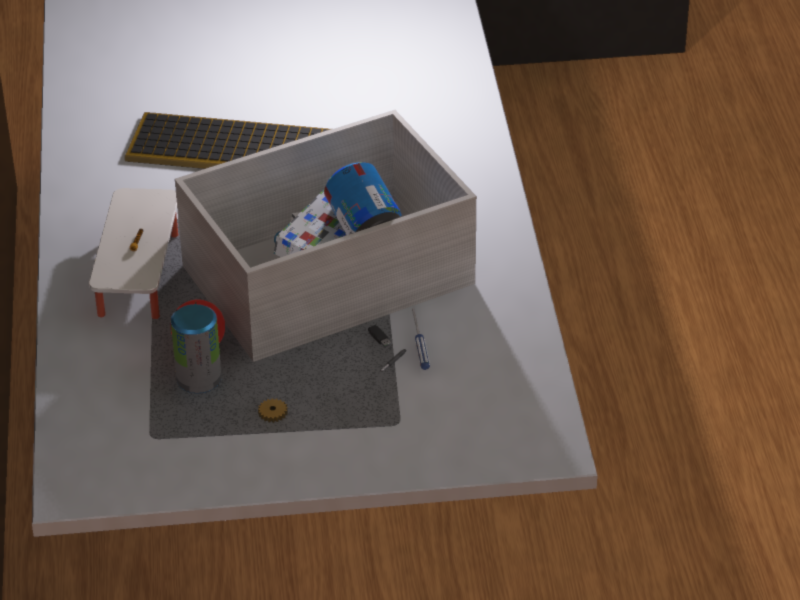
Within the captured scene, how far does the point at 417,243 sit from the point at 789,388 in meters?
1.10

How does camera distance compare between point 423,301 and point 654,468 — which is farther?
point 654,468

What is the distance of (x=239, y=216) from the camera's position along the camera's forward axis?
11.350 feet

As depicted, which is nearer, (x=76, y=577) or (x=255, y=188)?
(x=255, y=188)

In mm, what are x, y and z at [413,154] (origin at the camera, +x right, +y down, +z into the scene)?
(21, -228, 3468)

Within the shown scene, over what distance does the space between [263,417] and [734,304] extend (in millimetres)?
1418

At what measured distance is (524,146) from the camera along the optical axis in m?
4.73

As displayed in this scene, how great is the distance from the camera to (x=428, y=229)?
3.31 m

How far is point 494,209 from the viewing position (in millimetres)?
3579

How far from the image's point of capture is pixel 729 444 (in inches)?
158.21

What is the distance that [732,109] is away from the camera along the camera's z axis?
15.848ft

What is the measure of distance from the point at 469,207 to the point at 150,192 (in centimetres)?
52.8

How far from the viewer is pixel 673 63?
4971 millimetres

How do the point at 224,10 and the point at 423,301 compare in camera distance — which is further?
the point at 224,10

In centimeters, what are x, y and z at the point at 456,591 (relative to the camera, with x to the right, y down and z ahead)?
(9.6, 49.3, 374.9)

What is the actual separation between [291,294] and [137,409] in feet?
0.92

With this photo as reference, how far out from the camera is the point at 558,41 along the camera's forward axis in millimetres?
4942
